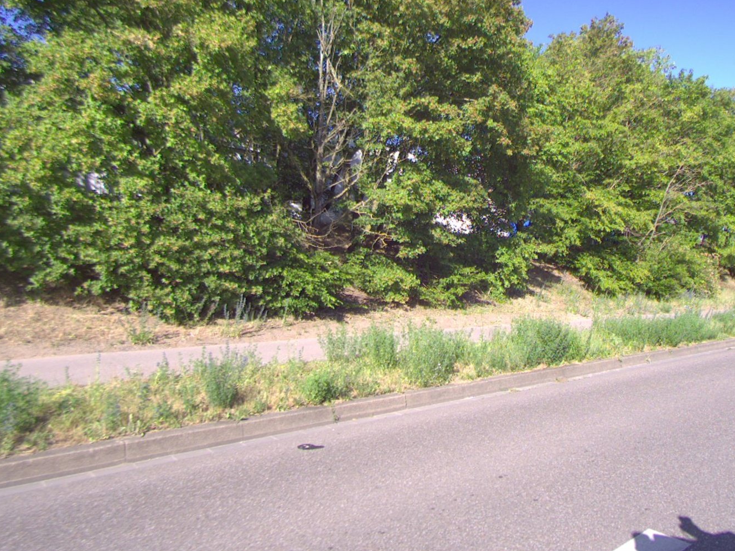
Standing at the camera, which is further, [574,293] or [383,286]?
[574,293]

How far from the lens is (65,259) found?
30.6ft

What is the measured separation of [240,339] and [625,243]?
19913mm

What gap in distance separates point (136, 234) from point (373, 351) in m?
4.45

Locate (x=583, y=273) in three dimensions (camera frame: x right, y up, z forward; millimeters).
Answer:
(8211, 82, 20445)

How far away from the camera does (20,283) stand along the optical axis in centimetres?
977

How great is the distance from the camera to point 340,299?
11.5 meters

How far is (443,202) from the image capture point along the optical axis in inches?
499

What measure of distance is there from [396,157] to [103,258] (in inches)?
282

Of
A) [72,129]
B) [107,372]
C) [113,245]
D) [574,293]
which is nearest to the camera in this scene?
[107,372]

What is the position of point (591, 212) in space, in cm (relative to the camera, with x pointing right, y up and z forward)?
(863, 232, 2069)

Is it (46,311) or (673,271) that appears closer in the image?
(46,311)

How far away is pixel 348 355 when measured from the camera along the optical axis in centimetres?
751

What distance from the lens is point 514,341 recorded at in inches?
372

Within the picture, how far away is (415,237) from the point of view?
13.1m

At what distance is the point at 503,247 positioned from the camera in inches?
617

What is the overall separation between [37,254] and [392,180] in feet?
23.3

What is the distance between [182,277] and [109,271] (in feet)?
4.03

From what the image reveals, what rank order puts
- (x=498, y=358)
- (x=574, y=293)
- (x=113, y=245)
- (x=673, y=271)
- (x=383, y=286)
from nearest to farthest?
1. (x=498, y=358)
2. (x=113, y=245)
3. (x=383, y=286)
4. (x=574, y=293)
5. (x=673, y=271)

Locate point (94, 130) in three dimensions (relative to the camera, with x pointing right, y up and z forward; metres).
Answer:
(-4.08, 2.10, 8.47)

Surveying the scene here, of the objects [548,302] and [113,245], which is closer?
[113,245]

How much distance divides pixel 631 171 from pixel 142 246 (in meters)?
19.5

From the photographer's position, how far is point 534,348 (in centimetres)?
807
